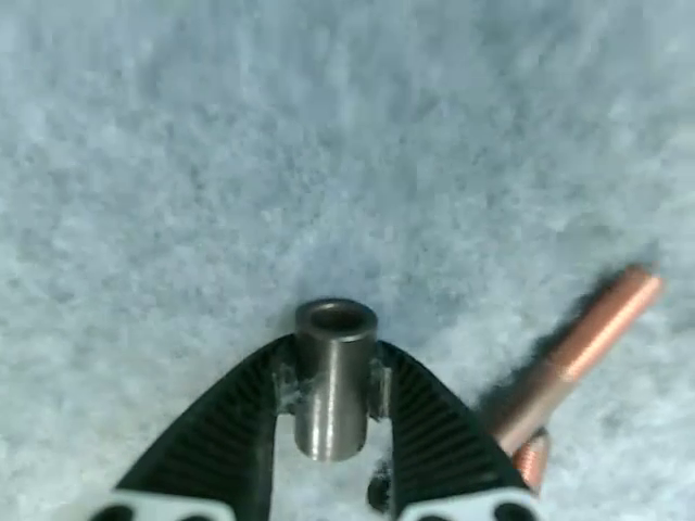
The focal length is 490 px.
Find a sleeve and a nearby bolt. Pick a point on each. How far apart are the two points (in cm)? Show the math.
Sleeve: pixel (335, 392), depth ~ 10.6 cm
Nearby bolt: pixel (581, 347), depth ~ 11.1 cm
Gap in the image plane ~ 5.6 cm
Depth gap = 11.1 - 10.6 = 0.5 cm
Total distance = sqrt(gap in the image plane**2 + depth gap**2) = sqrt(5.6**2 + 0.5**2) = 5.6 cm
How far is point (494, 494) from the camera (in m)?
0.08
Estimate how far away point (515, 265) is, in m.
0.11
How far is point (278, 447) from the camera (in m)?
0.14
